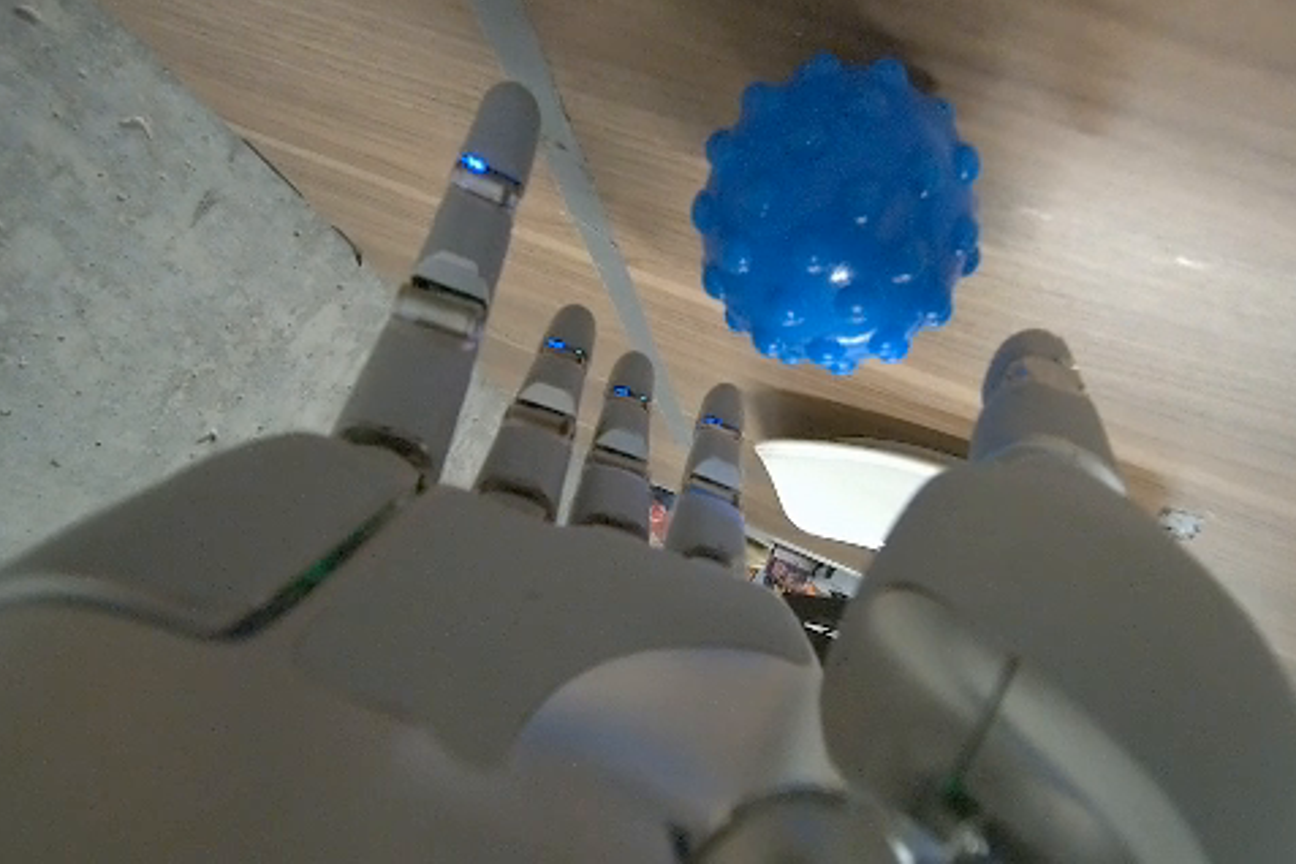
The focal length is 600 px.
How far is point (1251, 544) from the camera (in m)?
0.254
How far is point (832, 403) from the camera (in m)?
0.307
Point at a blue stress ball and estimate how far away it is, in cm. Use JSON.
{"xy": [832, 213], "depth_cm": 10.8}
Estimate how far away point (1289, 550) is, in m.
0.245
